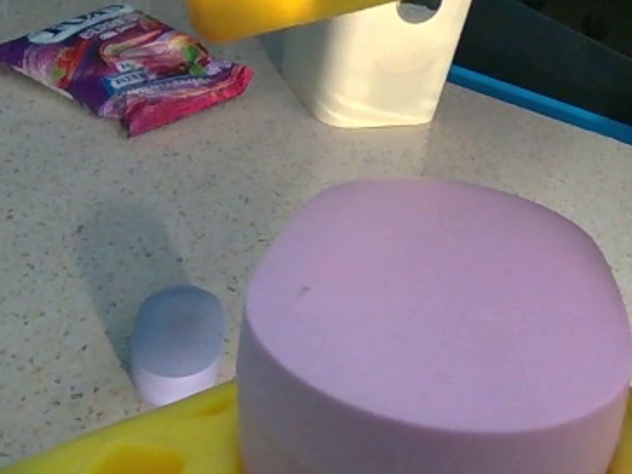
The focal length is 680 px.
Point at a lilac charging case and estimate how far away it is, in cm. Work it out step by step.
Location: (436, 353)
Opposite edges: (238, 383), (629, 383)
Span in pixels = 629 - 238 = 391 px
True span: about 3.5 cm
Depth = focal length * true span / span in pixels = 680 * 3.5 / 391 = 6.1 cm
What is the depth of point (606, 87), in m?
0.737
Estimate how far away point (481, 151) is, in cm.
58.9
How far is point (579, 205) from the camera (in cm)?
54.9
